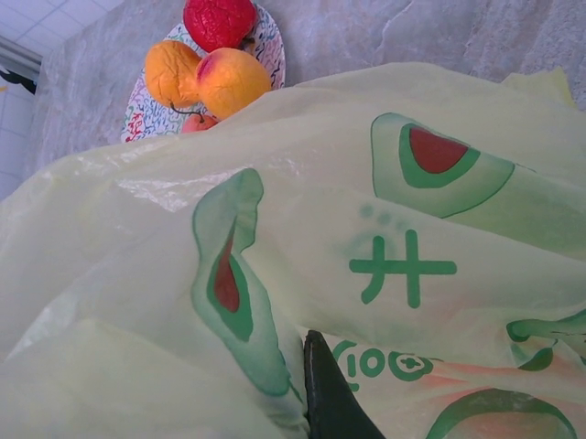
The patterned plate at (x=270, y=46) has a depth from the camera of 33.9 cm.
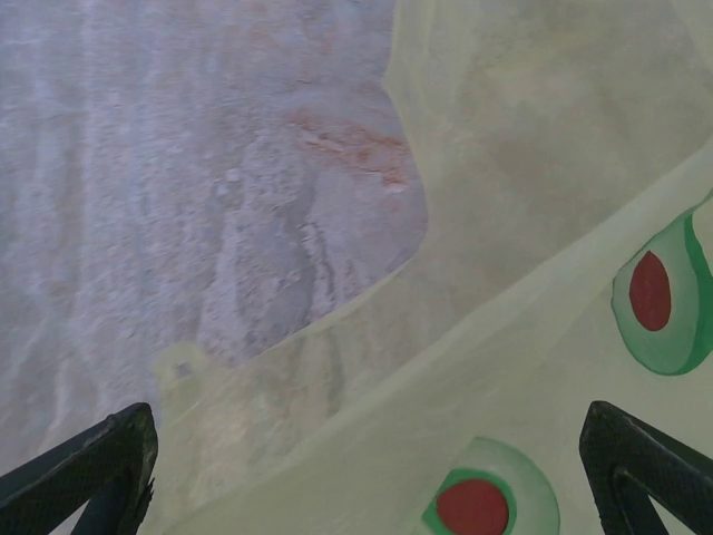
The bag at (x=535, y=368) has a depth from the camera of 14.0 cm.
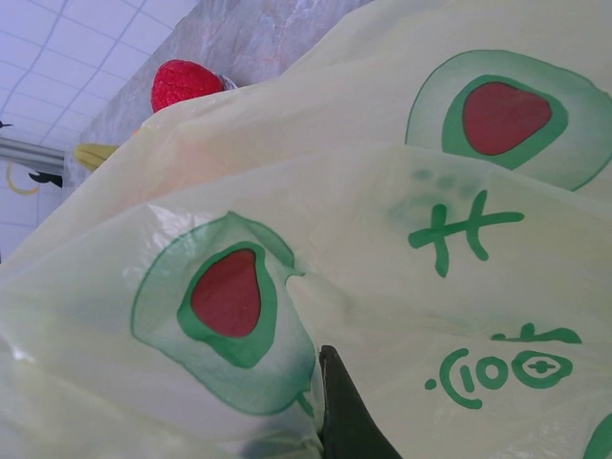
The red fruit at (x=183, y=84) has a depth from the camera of 33.1 cm.
